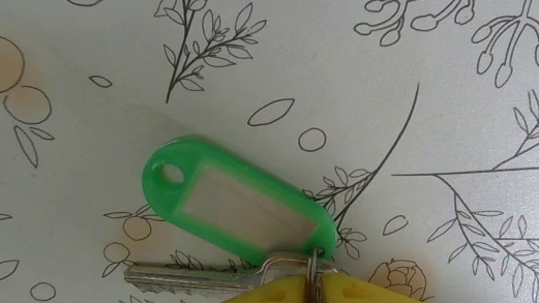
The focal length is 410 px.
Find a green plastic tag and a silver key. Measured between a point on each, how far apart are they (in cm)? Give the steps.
Green plastic tag: pixel (240, 208), depth ≈ 9.7 cm
Silver key: pixel (183, 279), depth ≈ 10.2 cm
Gap across the image ≈ 2.5 cm
Depth gap = 10.2 − 9.7 = 0.5 cm
Total distance = √(gap across the image² + depth gap²) = √(2.5² + 0.5²) = 2.5 cm
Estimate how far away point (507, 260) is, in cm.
10.5
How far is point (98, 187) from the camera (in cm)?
9.4
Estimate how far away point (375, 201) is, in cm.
9.8
